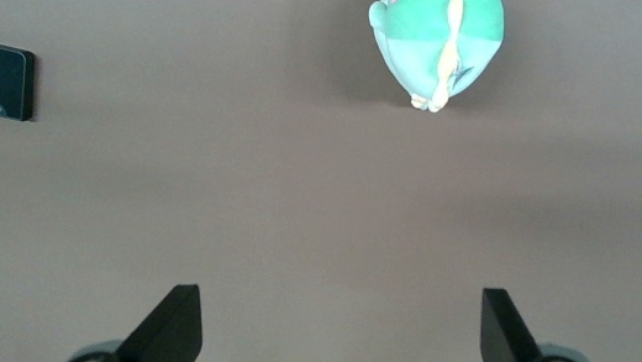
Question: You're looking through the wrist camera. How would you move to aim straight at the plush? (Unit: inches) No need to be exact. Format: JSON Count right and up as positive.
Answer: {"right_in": 3, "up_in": 4}

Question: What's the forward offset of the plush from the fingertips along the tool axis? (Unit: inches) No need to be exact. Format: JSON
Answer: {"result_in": 9}

